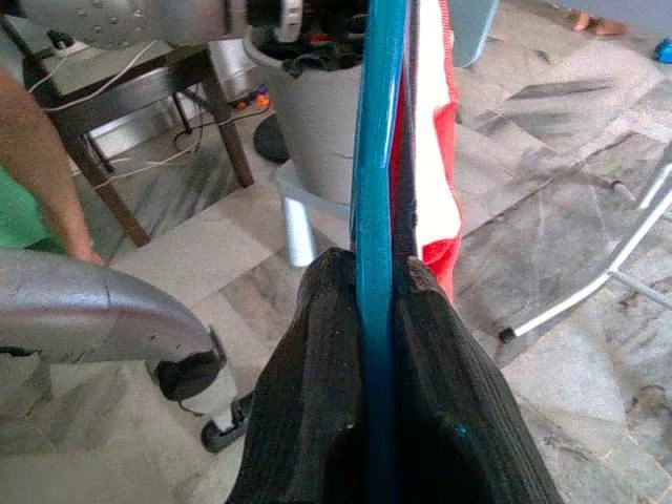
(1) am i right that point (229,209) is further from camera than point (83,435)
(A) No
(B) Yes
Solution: (B) Yes
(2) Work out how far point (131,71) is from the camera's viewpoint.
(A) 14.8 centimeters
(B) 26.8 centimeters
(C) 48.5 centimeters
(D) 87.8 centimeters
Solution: (D) 87.8 centimeters
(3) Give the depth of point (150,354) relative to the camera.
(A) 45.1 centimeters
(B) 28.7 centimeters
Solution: (A) 45.1 centimeters
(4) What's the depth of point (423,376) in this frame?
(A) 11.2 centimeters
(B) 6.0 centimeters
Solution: (B) 6.0 centimeters
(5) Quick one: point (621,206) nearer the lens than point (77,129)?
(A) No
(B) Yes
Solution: (A) No
